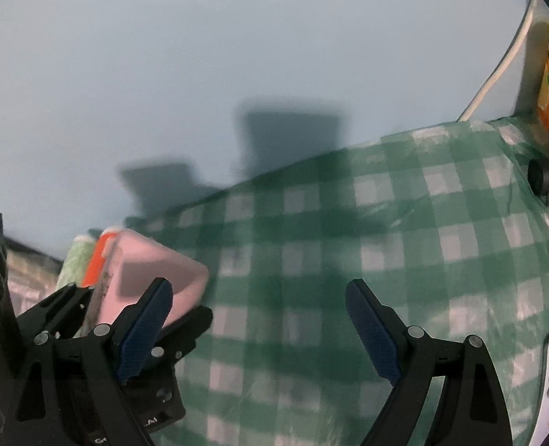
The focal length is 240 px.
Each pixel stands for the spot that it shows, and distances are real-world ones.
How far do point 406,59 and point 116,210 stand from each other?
0.381 meters

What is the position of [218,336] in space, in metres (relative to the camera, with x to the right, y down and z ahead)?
(-0.051, 0.107, 0.204)

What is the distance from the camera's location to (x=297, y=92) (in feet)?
0.544

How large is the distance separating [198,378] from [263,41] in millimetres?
290

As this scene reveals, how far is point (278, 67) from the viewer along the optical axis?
0.144m

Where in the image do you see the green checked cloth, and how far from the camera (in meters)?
(326, 261), 0.195 meters

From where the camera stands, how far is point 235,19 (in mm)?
108

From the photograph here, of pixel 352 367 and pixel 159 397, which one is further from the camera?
pixel 352 367

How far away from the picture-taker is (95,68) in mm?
113

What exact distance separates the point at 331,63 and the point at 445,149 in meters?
0.135

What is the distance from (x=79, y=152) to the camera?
184 mm

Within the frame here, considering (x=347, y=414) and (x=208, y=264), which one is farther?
(x=208, y=264)

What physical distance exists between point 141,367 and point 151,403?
26 millimetres

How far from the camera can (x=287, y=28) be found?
117 mm

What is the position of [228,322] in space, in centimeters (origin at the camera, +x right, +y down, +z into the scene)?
(-4.1, 9.3, 20.6)

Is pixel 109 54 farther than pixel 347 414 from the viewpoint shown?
No

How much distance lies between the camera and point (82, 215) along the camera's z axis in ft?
0.967

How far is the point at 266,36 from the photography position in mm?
122
